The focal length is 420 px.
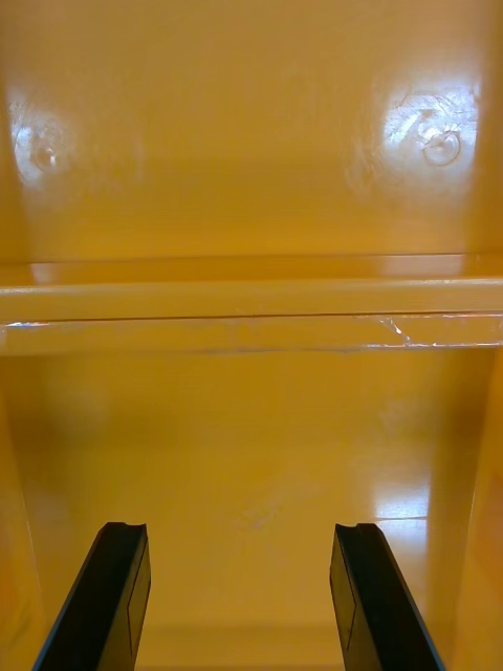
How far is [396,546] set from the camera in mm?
286

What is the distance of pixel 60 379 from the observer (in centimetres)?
25.1

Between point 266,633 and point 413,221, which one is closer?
point 413,221

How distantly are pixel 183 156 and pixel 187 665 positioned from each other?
0.36m

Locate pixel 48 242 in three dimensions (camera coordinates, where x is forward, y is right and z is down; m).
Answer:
(0.230, -0.109, -0.052)

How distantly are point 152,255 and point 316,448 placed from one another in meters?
0.16

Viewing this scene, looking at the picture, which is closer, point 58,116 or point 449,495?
point 58,116

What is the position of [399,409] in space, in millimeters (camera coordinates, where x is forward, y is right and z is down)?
(258, 98, 46)

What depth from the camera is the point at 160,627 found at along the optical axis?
30.3 centimetres

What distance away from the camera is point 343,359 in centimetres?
24.9

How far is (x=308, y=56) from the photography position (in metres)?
0.21

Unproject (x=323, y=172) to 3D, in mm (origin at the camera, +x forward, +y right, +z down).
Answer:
(221, 43, -87)

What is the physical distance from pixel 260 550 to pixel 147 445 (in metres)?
0.11

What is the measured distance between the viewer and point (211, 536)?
282mm

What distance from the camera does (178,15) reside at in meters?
0.20

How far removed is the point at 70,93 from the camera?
21.1 cm

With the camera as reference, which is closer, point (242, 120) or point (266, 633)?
point (242, 120)

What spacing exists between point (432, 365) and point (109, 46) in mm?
248

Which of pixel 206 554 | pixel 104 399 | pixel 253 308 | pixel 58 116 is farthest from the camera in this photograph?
pixel 206 554

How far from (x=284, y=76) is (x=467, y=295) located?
141 mm

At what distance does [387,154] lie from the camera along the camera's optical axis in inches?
8.62

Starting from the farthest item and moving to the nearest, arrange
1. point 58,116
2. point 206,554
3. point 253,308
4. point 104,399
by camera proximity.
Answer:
point 206,554 → point 104,399 → point 58,116 → point 253,308

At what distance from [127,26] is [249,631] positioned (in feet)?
1.28
